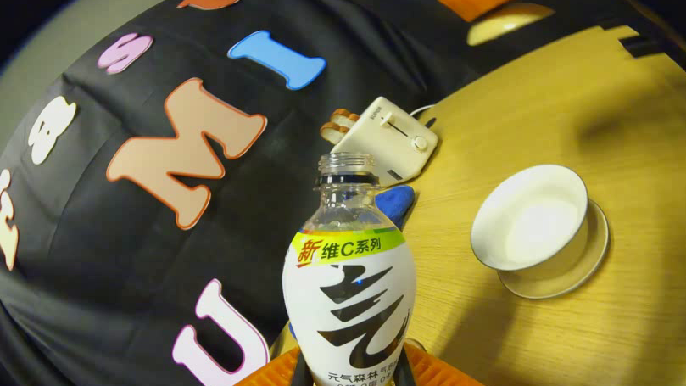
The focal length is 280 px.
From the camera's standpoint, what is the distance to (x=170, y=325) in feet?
1.679

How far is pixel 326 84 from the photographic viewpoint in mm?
771

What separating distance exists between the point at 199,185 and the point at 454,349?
65.8cm

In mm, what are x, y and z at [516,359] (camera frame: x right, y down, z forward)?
(115, 118, 118)

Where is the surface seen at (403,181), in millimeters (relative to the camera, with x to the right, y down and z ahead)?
(118, -27, 527)

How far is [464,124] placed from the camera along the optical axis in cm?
51.1

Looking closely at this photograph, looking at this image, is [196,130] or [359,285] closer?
[359,285]

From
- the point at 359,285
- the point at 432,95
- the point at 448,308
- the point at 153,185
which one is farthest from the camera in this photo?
the point at 432,95

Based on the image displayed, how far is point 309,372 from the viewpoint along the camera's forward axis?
0.100 meters

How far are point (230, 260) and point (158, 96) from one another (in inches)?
23.29

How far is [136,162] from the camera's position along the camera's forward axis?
0.568m

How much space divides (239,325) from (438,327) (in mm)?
473

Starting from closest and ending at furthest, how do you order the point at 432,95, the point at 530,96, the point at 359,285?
the point at 359,285 → the point at 530,96 → the point at 432,95

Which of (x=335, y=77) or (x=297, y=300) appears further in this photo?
(x=335, y=77)

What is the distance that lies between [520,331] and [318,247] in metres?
0.159

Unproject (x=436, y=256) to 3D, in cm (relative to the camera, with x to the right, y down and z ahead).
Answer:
(10.6, 8.0, 28.7)

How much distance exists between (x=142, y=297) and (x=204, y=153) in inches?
17.80

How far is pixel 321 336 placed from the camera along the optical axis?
90mm

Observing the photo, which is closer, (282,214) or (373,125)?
(373,125)

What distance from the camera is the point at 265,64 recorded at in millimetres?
717

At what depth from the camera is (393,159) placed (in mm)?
485

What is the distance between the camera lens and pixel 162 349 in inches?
18.65

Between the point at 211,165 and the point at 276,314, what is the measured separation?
0.461 m
